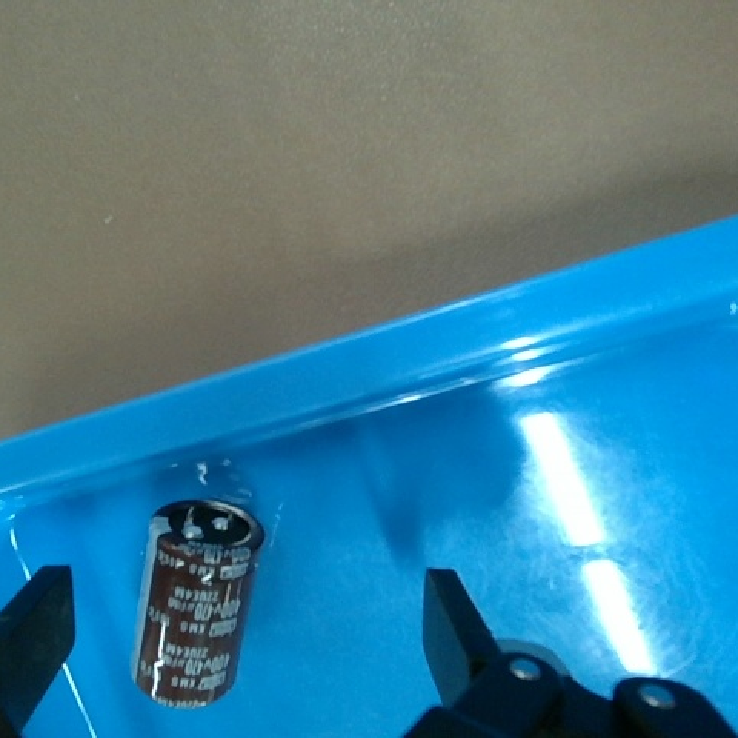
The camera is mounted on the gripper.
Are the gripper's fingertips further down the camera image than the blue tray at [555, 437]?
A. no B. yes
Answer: B
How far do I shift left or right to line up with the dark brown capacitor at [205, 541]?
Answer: 0.009 m left.
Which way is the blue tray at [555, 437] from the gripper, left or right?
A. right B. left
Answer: A
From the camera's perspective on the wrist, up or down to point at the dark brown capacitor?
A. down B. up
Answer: B
